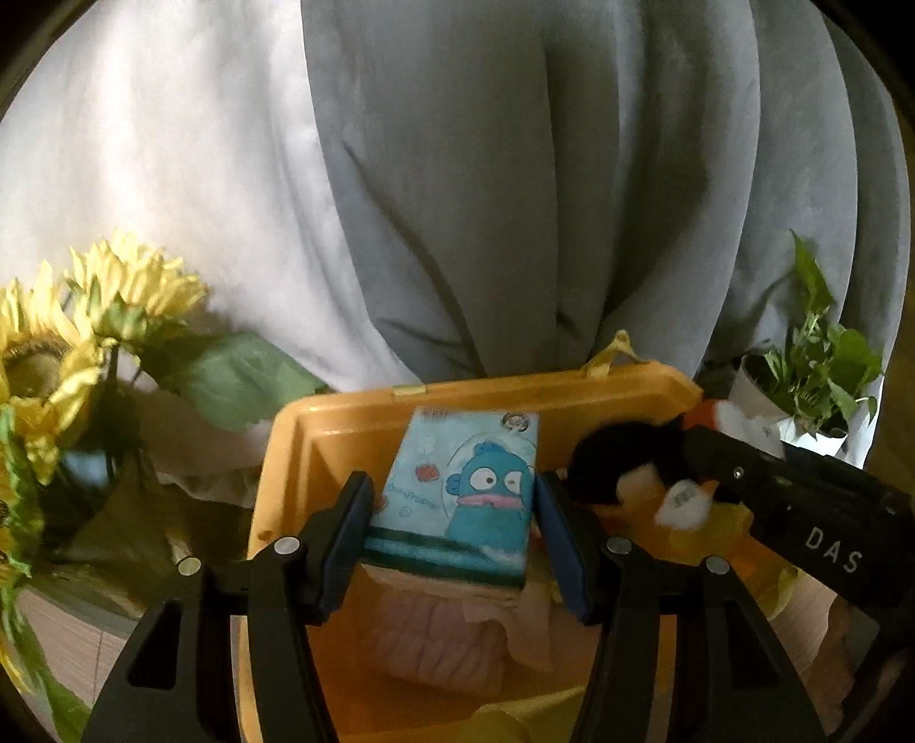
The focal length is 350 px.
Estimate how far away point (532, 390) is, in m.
0.219
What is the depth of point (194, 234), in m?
0.148
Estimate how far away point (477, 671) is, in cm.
14.3
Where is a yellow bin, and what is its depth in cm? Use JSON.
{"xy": [325, 437], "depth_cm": 19.2}
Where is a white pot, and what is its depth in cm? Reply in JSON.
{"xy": [744, 395], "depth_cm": 22.6}
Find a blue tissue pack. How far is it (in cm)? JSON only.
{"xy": [452, 506], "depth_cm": 10.4}
